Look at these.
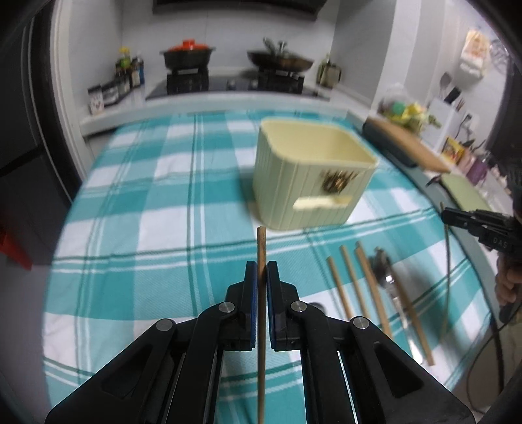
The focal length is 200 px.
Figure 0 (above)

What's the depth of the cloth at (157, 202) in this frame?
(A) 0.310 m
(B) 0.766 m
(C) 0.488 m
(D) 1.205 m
A
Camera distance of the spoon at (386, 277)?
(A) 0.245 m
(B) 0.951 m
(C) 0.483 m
A
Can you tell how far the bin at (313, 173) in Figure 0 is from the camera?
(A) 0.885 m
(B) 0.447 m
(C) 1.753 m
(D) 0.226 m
D
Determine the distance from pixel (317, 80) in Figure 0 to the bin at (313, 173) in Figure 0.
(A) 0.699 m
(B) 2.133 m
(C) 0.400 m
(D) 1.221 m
D
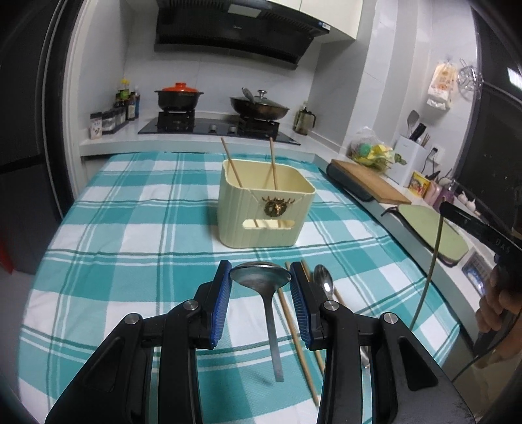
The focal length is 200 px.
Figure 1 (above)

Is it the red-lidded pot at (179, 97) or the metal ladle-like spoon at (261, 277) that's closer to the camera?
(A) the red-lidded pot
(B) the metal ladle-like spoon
B
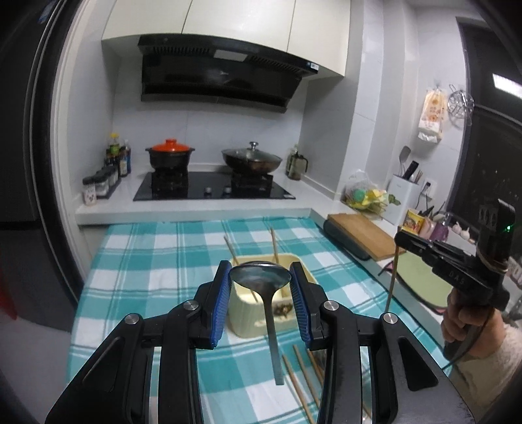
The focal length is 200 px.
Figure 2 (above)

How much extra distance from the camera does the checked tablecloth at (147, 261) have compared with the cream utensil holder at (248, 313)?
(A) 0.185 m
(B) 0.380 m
A
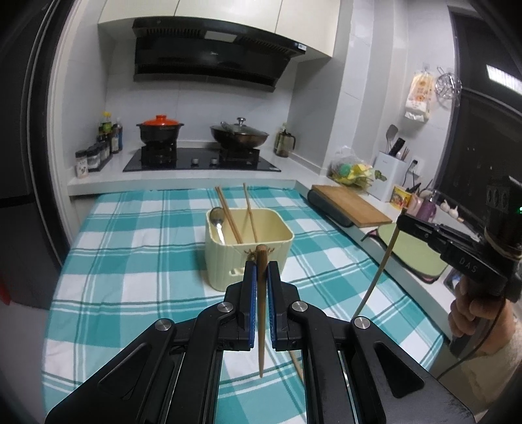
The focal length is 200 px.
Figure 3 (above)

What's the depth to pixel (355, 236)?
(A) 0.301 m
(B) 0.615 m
B
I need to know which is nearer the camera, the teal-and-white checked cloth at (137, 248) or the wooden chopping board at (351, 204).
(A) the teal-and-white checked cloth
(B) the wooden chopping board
A
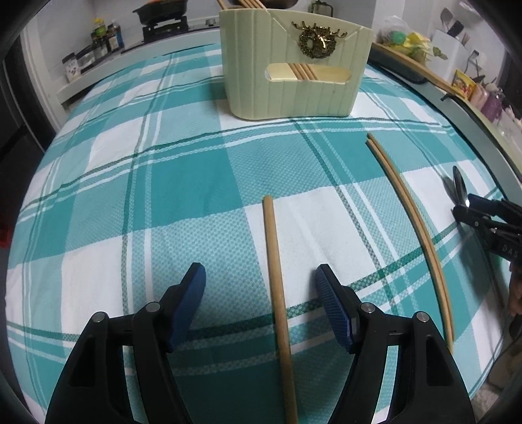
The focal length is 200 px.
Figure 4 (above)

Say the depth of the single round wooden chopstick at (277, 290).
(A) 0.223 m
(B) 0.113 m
B
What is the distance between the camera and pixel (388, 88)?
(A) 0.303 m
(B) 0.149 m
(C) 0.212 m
A
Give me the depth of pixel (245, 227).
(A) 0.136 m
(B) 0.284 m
A
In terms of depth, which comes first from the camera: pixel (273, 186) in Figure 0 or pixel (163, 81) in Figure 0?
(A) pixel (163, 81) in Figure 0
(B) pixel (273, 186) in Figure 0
B
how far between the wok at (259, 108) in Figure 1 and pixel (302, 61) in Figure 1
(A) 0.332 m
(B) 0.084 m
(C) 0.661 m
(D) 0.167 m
C
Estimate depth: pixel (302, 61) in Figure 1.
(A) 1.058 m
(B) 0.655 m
A
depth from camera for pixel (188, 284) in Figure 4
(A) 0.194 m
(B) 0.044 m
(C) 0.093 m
C
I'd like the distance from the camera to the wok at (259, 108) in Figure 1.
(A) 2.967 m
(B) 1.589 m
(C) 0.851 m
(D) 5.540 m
C
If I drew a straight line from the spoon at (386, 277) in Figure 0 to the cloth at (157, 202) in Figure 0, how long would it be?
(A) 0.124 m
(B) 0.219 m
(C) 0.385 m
C
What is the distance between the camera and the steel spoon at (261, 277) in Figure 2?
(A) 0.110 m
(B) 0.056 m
A
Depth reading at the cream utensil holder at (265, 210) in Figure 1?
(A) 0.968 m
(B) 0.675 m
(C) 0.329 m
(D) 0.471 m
C
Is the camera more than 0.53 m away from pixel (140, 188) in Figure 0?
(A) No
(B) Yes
A
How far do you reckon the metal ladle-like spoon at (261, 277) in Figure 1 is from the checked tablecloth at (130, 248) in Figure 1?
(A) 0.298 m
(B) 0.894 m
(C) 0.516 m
A
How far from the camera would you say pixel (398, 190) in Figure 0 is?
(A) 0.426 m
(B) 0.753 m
A
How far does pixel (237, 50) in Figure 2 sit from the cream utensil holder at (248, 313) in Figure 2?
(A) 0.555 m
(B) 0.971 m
B
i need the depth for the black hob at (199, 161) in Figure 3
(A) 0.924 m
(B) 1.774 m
A
